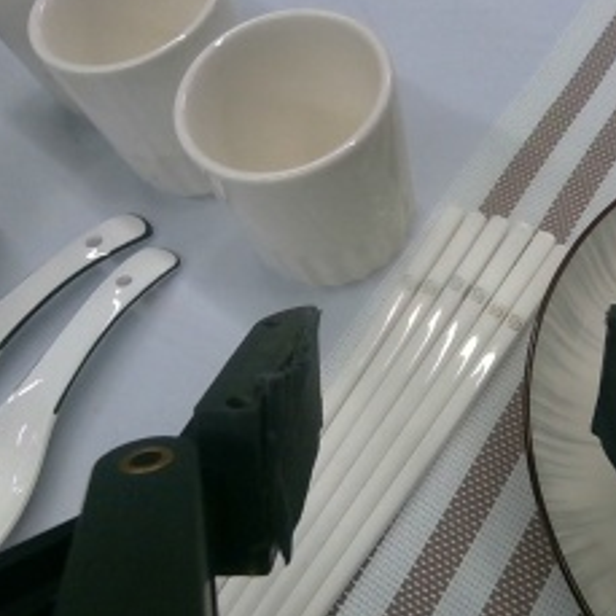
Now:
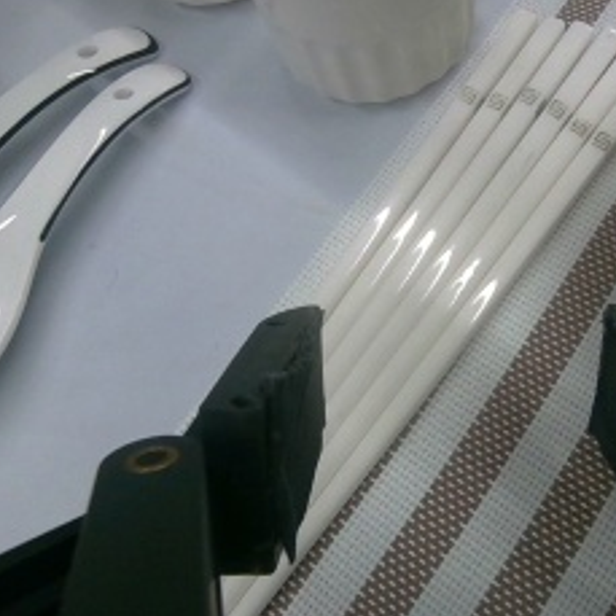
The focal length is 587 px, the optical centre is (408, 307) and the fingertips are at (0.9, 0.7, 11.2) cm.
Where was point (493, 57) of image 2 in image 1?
[428, 246]
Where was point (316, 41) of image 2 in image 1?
[276, 235]
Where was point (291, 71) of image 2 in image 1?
[261, 256]
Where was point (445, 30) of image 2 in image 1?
[384, 226]
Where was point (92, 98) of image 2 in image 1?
[100, 282]
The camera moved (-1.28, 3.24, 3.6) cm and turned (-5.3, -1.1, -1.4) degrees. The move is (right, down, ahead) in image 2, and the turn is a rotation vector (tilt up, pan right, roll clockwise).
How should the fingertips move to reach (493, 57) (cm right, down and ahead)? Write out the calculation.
Match in image 1: (428, 246)
Lens distortion: small
Without the rotation = (428, 246) rotated by (5.3, 1.1, 1.4) degrees = (442, 191)
Shift in y = 191 - 57 = 134 px
Pixels from centre = 191 - 307 = -116 px
Depth = (focal length × move down - pixels from centre × move ahead) / shift = (587 × 3.24 - (-116) × 3.6) / 134 = (1901.88 - (-417.6)) / 134 = 2319.48 / 134 = 17.3 cm
Right of the camera = (x - centre x) × depth / focal length = (493 - 408) × 17.3 / 587 = 2.5 cm
Down from the camera = (y - centre y) × depth / focal length = (57 - 307) × 17.3 / 587 = -7.4 cm
Offset = (right, down, depth) - fingertips = (2.5, -7.4, 17.3) - (0.9, 0.7, 11.2) = (1.6, -8.1, 6.1) cm
Between the fingers? no
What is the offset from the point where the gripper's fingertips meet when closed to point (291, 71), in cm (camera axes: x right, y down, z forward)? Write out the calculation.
Match in image 1: (261, 256)
Lens distortion: small
Without the rotation = (261, 256) rotated by (5.3, 1.1, 1.4) degrees = (273, 198)
Shift in y = 198 - 71 = 127 px
Pixels from centre = 198 - 307 = -109 px
Depth = (focal length × move down - pixels from centre × move ahead) / shift = (587 × 3.24 - (-109) × 3.6) / 127 = (1901.88 - (-392.4)) / 127 = 2294.28 / 127 = 18.1 cm
Right of the camera = (x - centre x) × depth / focal length = (291 - 408) × 18.1 / 587 = -3.6 cm
Down from the camera = (y - centre y) × depth / focal length = (71 - 307) × 18.1 / 587 = -7.3 cm
Offset = (right, down, depth) - fingertips = (-3.6, -7.3, 18.1) - (0.9, 0.7, 11.2) = (-4.5, -8.0, 6.9) cm
Between the fingers? no
